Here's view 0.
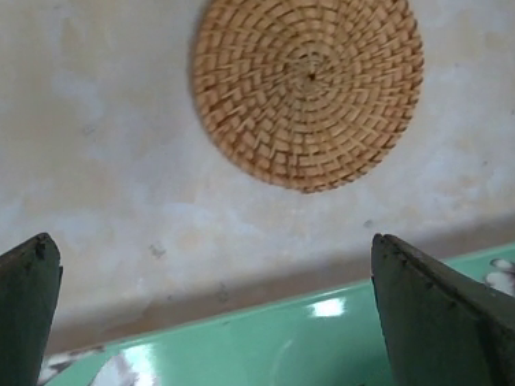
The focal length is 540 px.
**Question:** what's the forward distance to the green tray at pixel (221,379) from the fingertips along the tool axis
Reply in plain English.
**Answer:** 1.1 cm or so.

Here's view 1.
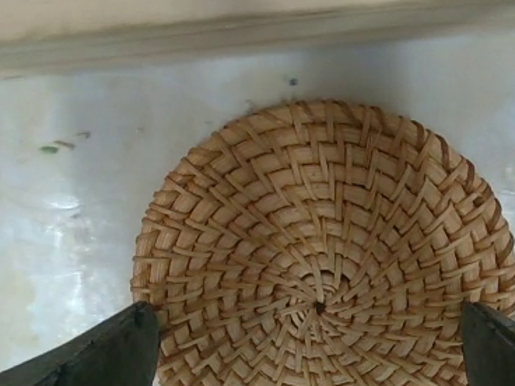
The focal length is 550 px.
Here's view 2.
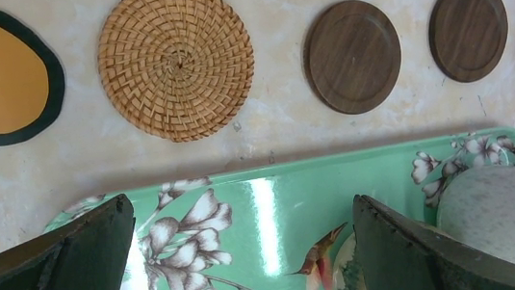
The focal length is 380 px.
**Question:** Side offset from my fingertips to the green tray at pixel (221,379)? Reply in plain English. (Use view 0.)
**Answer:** 0.3 cm right or so.

